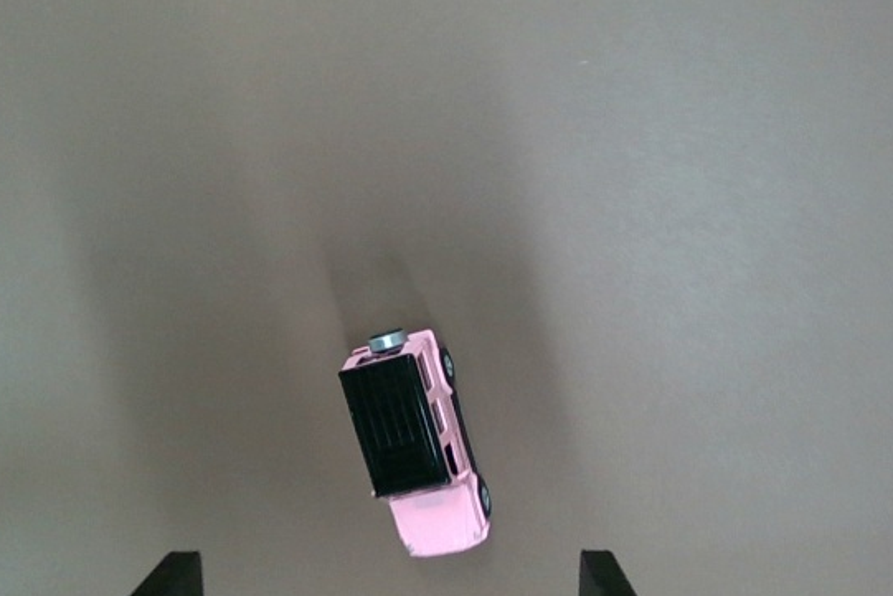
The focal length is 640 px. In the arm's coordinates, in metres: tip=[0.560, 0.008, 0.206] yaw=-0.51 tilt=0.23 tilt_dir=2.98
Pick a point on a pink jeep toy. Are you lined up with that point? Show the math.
Pink jeep toy: pixel (396, 378)
Spot straight below the gripper: (493, 369)
Offset right in the image ≈ -0.042 m
Offset up in the image ≈ 0.006 m
Image right, in the arm's axes = (cos(yaw), sin(yaw)) = (cos(-0.51), sin(-0.51)) = (0.873, -0.488)
Image up, in the arm's axes = (-sin(yaw), cos(yaw)) = (0.488, 0.873)
Move = offset right × image right + offset up × image up = -0.042 × (0.873, -0.488) + 0.006 × (0.488, 0.873) = (-0.034, 0.026) m
New position = tip + move = (0.560, 0.008) + (-0.034, 0.026) = (0.526, 0.034) m
Length of the move = √((-0.034)² + 0.026²) = 0.043 m
Lined up (within 0.02 m)? 0.043 ≥ 0.02, so no
